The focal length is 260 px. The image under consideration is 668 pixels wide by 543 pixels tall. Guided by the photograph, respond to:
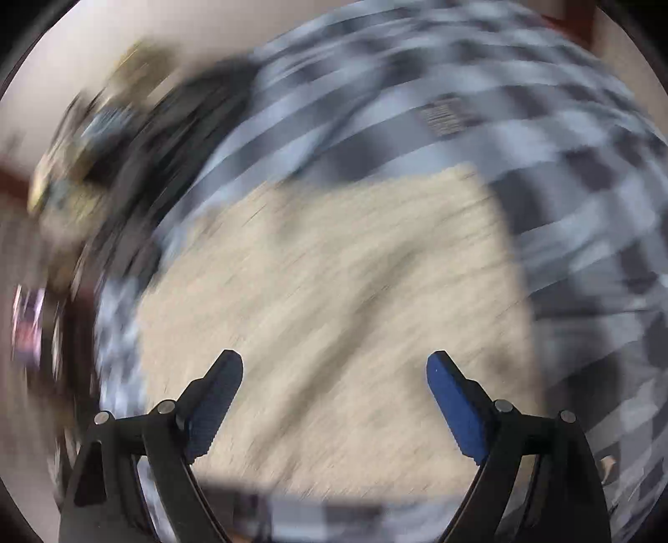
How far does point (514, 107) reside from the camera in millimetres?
232

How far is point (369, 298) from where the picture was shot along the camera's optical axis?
24.8 centimetres

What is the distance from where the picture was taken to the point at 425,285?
23.4 cm

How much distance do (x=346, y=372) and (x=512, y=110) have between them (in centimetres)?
40.9

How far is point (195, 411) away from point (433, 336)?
0.204 metres

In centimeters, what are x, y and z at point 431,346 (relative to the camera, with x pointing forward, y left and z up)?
(21.9, -8.8, -5.5)

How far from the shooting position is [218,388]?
0.292ft

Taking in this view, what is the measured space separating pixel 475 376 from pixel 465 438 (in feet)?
0.484

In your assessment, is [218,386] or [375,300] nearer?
[218,386]

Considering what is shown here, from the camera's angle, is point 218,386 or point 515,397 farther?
point 515,397

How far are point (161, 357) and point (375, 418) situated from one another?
35.6 centimetres

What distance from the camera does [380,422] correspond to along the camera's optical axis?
0.217m

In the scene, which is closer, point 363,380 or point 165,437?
point 165,437

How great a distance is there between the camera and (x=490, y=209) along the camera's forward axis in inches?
8.87

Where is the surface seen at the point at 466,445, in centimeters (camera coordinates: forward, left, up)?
(7.1, -4.7, -5.8)

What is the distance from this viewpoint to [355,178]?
30.2 cm

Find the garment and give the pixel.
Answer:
(334, 272)

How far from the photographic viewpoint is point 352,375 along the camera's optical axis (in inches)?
9.38
